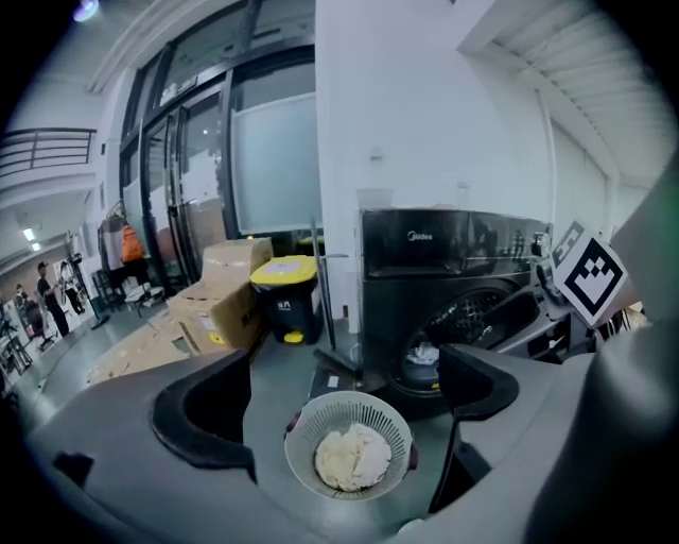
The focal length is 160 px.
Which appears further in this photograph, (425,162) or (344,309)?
(344,309)

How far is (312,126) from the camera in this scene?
1062mm

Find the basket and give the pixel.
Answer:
(302, 425)

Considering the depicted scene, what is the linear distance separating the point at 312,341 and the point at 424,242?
1.008 m

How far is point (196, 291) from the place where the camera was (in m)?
0.817

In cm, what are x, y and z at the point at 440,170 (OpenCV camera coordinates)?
(66.3, -70.3, 89.8)

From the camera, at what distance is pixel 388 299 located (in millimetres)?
323

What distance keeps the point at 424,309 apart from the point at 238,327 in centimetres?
97.5

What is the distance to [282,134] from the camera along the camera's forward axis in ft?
3.575

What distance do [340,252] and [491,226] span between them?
0.935m

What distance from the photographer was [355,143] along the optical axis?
0.869 m

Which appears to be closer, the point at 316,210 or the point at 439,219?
the point at 439,219

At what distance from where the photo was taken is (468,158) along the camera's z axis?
0.842 m

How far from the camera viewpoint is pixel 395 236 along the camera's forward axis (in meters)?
0.284

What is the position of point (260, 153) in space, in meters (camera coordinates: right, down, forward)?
(-0.754, -1.073, 1.154)

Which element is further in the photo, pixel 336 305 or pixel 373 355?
pixel 336 305

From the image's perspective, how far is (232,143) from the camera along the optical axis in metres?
1.091
